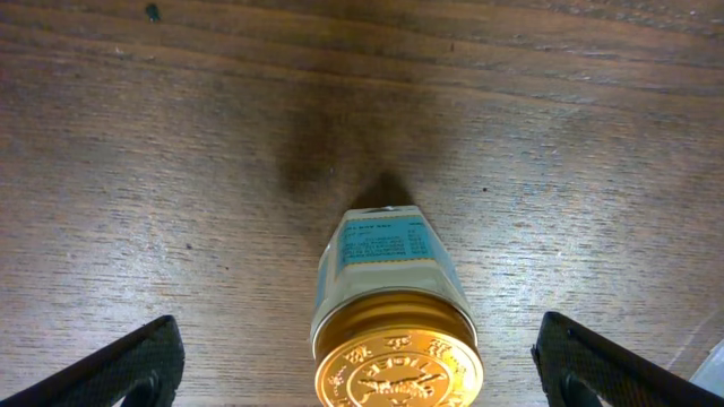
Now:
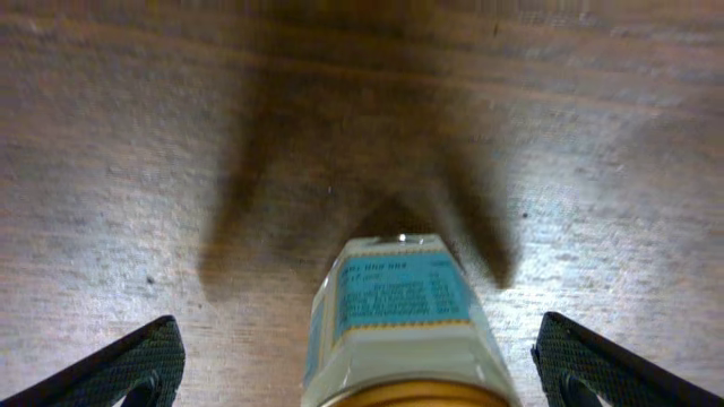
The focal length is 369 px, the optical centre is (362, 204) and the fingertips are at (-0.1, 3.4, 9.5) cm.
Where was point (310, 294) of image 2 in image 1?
[316, 257]
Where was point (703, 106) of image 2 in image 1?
[611, 103]
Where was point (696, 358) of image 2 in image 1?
[636, 313]
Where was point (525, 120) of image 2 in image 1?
[479, 114]
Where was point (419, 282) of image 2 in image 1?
[399, 235]
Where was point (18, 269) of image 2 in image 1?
[87, 237]
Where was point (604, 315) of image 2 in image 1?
[557, 275]
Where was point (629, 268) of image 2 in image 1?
[572, 233]
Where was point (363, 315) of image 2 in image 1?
[357, 257]
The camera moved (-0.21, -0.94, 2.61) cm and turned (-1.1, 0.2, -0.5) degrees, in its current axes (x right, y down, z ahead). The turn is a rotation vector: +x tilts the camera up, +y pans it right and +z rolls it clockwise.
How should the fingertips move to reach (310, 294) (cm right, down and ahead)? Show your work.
In image 1: (316, 257)
Lens distortion: small
With the camera's turn undone = (316, 257) rotated by (1.1, -0.2, 0.5) degrees = (314, 249)
Parallax in y = 249 - 294 = -45 px
Pixels from centre = 249 - 204 = 45 px
Depth = (focal length × move down - pixels from centre × move ahead) / parallax = (369 × (-0.94) - 45 × 2.61) / (-45) = (-346.86 - 117.45) / (-45) = -464.31 / (-45) = 10.3 cm
Right of the camera = (x - centre x) × depth / focal length = (310 - 362) × 10.3 / 369 = -1.5 cm
Down from the camera = (y - centre y) × depth / focal length = (294 - 204) × 10.3 / 369 = 2.5 cm
Offset = (right, down, depth) - fingertips = (-1.5, 2.5, 10.3) - (-0.1, 3.4, 9.5) = (-1.4, -0.9, 0.8) cm
Would closing now pinch that exact spot? maybe
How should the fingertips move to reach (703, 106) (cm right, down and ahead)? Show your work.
In image 1: (611, 103)
Lens distortion: small
With the camera's turn undone = (611, 103) rotated by (1.1, -0.2, 0.5) degrees = (611, 98)
Parallax in x = 611 - 703 = -92 px
Pixels from centre = 611 - 362 = 249 px
Depth = (focal length × move right - pixels from centre × move ahead) / parallax = (369 × (-0.21) - 249 × 2.61) / (-92) = (-77.49 - 649.89) / (-92) = -727.38 / (-92) = 7.9 cm
Right of the camera = (x - centre x) × depth / focal length = (703 - 362) × 7.9 / 369 = 7.3 cm
Down from the camera = (y - centre y) × depth / focal length = (106 - 204) × 7.9 / 369 = -2.1 cm
Offset = (right, down, depth) - fingertips = (7.3, -2.1, 7.9) - (-0.1, 3.4, 9.5) = (7.4, -5.5, -1.6) cm
Would closing now pinch that exact spot? no
